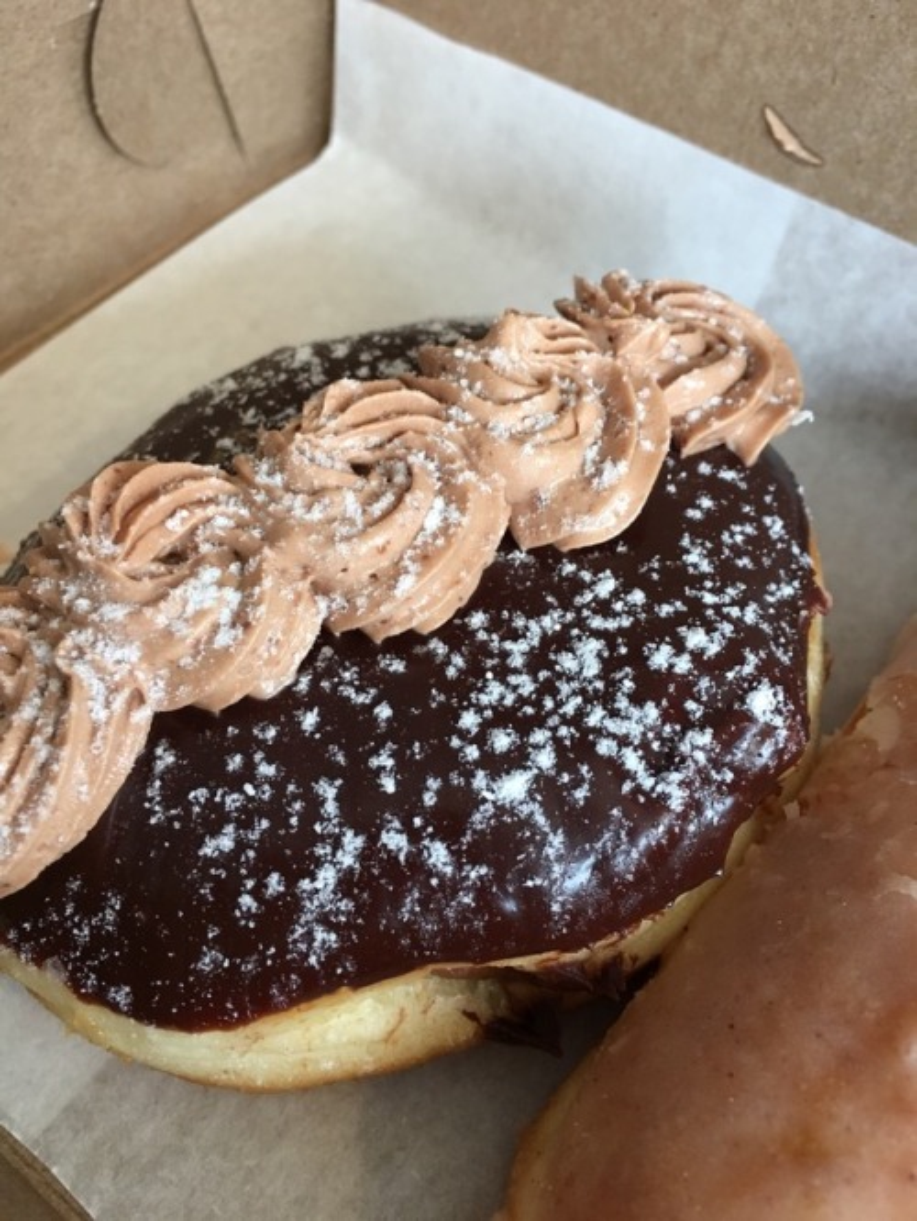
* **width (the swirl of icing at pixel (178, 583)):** 0.03 metres
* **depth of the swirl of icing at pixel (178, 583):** 0.20 metres
